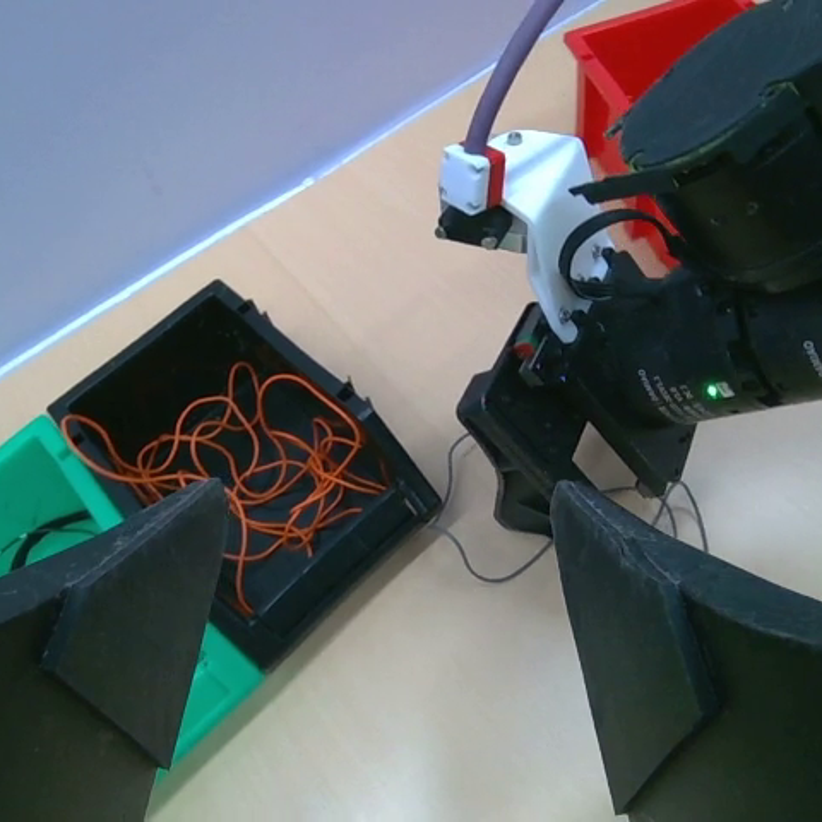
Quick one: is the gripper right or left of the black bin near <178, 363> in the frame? right
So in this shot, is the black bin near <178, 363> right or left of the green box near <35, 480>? right
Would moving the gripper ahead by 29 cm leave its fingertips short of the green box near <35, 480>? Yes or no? no
